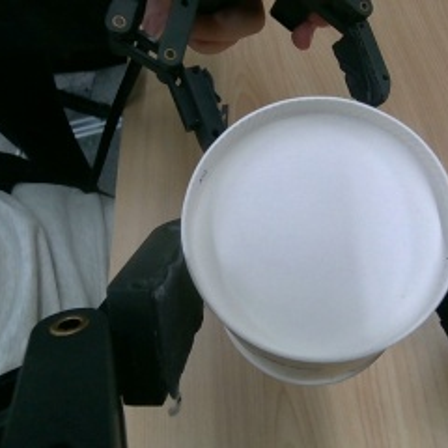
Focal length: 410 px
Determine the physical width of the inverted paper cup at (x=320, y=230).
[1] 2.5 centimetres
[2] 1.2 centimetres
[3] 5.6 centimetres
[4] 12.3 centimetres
3
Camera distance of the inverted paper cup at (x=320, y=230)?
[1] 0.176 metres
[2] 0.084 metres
2
